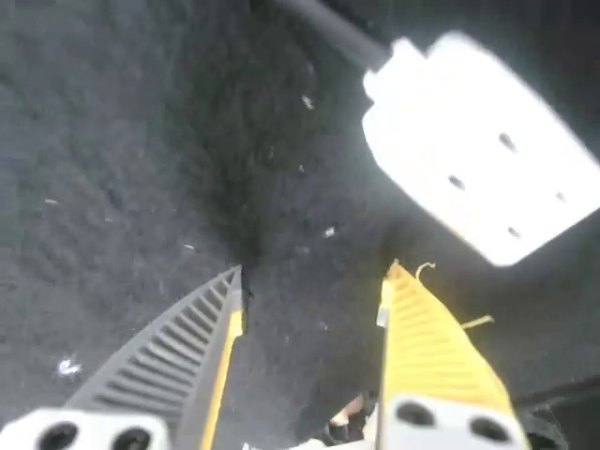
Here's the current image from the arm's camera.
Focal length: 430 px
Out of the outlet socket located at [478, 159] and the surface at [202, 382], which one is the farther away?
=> Of the outlet socket located at [478, 159] and the surface at [202, 382], the more remote from the camera is the outlet socket located at [478, 159].
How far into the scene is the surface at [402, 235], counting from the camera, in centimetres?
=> Looking through the camera, the surface at [402, 235] is about 12.7 cm away.
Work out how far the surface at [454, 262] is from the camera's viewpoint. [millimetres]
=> The camera sees the surface at [454, 262] at a depth of 136 mm.
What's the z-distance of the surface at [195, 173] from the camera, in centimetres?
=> From where the picture was taken, the surface at [195, 173] is about 10.7 cm away.
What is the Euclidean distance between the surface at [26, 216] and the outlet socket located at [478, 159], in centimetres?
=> From the surface at [26, 216] to the outlet socket located at [478, 159] it is 11.7 cm.
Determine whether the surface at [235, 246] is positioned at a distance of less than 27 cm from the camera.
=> Yes
